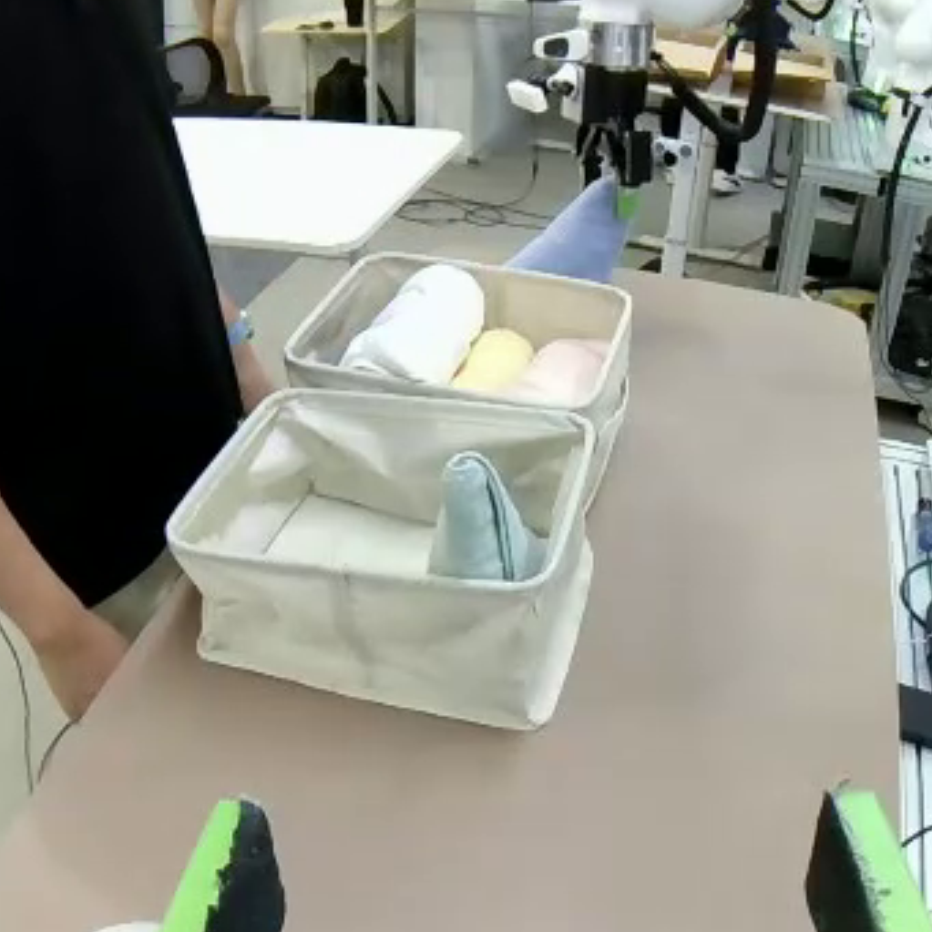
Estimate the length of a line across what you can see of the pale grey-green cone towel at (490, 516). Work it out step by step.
True size ≈ 7.4 cm
Edge pixels: (486, 577), (494, 465)
Size in the image = √((494 - 486)² + (577 - 465)²) = 112 px
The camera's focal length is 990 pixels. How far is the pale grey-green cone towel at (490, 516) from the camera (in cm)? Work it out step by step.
Distance = focal length × true size / size in the image = 990 × 7.4 / 112 = 65.4 cm
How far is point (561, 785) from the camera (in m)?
0.665
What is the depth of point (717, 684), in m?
0.744
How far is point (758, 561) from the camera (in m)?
0.850
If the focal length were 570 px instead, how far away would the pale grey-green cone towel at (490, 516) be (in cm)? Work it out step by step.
Distance = focal length × true size / size in the image = 570 × 7.4 / 112 = 37.7 cm
